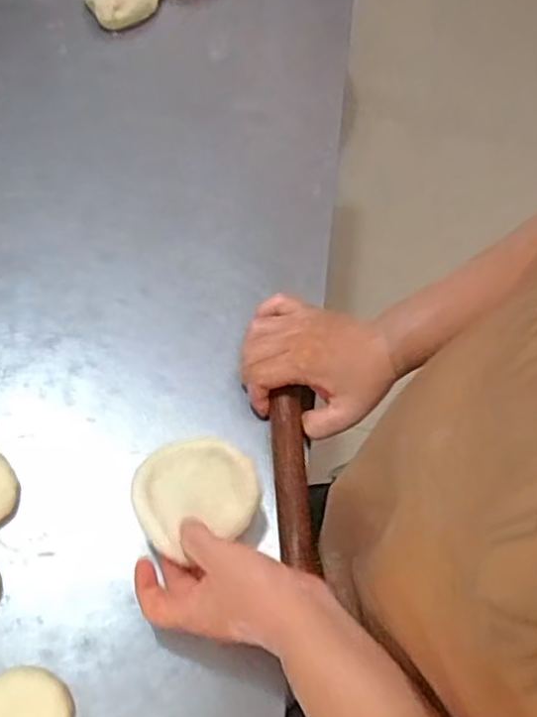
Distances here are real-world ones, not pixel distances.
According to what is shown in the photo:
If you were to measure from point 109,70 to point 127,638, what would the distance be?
552 mm

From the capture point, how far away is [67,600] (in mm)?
507

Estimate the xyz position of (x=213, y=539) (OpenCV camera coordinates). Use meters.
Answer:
(-0.038, 0.122, 0.447)

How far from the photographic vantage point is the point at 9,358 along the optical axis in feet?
1.904

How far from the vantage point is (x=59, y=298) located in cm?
61.4

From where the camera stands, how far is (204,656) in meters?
0.505

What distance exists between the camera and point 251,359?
1.902 feet

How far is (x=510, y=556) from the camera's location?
0.248 m

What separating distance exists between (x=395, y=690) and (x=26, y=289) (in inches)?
17.58

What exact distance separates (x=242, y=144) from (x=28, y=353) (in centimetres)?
30.1

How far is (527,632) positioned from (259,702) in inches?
13.10

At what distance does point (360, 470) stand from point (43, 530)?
262 mm

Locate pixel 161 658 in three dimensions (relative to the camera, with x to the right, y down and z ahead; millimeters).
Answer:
(-83, 231, 498)

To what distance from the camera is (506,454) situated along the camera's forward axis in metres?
0.275

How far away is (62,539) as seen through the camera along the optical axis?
1.729ft

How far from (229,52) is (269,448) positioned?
42.2cm

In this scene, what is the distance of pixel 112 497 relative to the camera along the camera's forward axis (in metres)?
0.551

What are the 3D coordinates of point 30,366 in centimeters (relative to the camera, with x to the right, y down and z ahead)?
(-20.8, 0.9, 57.9)
